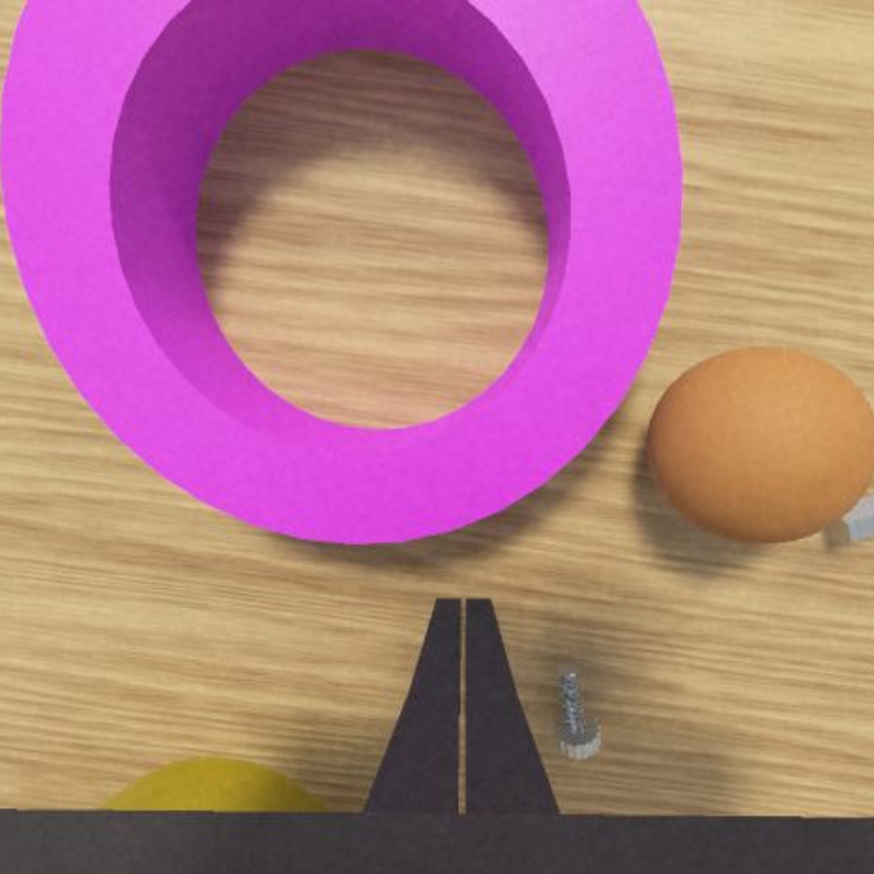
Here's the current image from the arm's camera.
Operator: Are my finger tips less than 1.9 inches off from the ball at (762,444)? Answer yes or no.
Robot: no
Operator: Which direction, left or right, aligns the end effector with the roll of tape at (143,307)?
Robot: left
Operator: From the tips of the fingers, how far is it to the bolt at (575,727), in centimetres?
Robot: 4.4 centimetres
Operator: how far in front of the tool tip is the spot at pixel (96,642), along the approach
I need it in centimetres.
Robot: 1.0 centimetres
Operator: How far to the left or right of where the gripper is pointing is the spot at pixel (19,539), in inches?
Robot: left: 4.4 inches
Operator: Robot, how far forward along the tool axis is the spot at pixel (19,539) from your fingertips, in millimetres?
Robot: 11 millimetres
